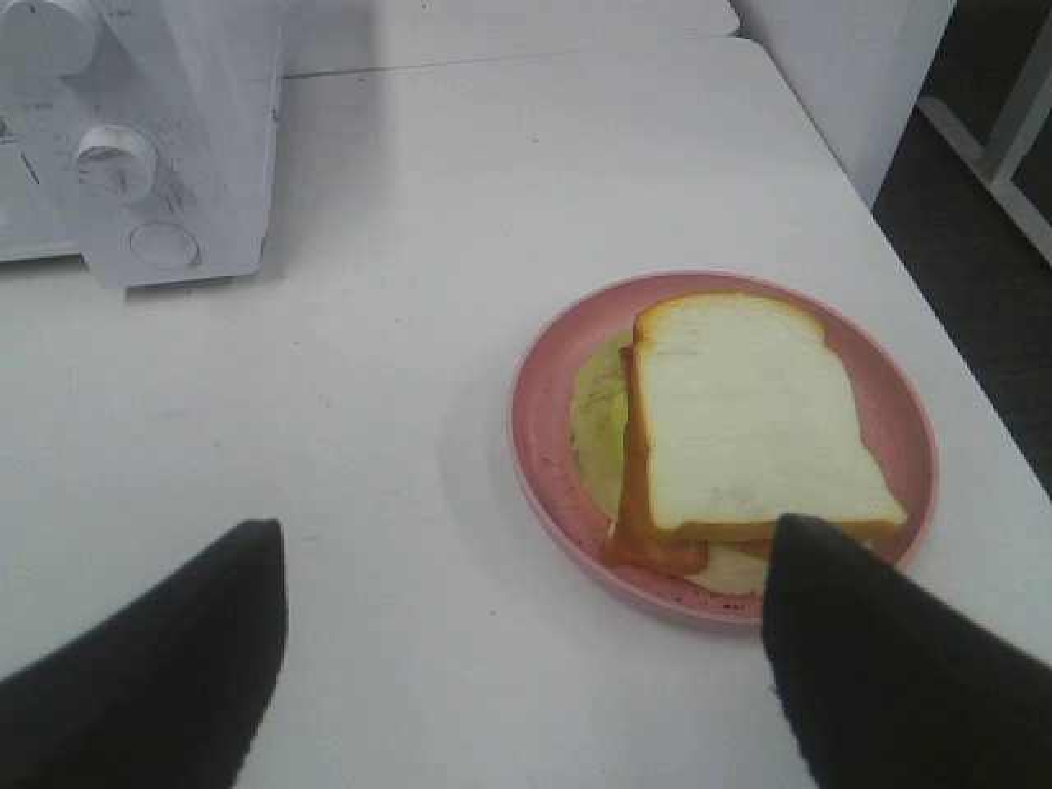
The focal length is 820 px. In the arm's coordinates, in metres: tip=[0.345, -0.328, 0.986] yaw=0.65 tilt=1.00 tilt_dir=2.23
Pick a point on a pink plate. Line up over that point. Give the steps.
Pink plate: pixel (551, 431)
Spot straight below the gripper: below the image
Offset right in the image ≈ 0.017 m
Offset up in the image ≈ 0.181 m
Image right, in the arm's axes = (cos(yaw), sin(yaw)) = (cos(0.65), sin(0.65)) = (0.796, 0.605)
Image up, in the arm's axes = (-sin(yaw), cos(yaw)) = (-0.605, 0.796)
Move = offset right · image right + offset up · image up = 0.017 · (0.796, 0.605) + 0.181 · (-0.605, 0.796) = (-0.096, 0.154) m
New position = tip + move = (0.345, -0.328) + (-0.096, 0.154) = (0.249, -0.174) m
Length of the move = √((-0.096)² + 0.154²) = 0.181 m
Lined up before the move (within 0.02 m)? 0.181 ≥ 0.02, so no
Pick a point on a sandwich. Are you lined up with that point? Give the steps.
Sandwich: pixel (740, 431)
Spot straight below the gripper: below the image
Offset right in the image ≈ 0.101 m
Offset up in the image ≈ 0.152 m
Image right, in the arm's axes = (cos(yaw), sin(yaw)) = (cos(0.65), sin(0.65)) = (0.796, 0.605)
Image up, in the arm's axes = (-sin(yaw), cos(yaw)) = (-0.605, 0.796)
Move = offset right · image right + offset up · image up = 0.101 · (0.796, 0.605) + 0.152 · (-0.605, 0.796) = (-0.012, 0.182) m
New position = tip + move = (0.345, -0.328) + (-0.012, 0.182) = (0.333, -0.146) m
Length of the move = √((-0.012)² + 0.182²) = 0.182 m
Lined up (within 0.02 m)? 0.182 ≥ 0.02, so no
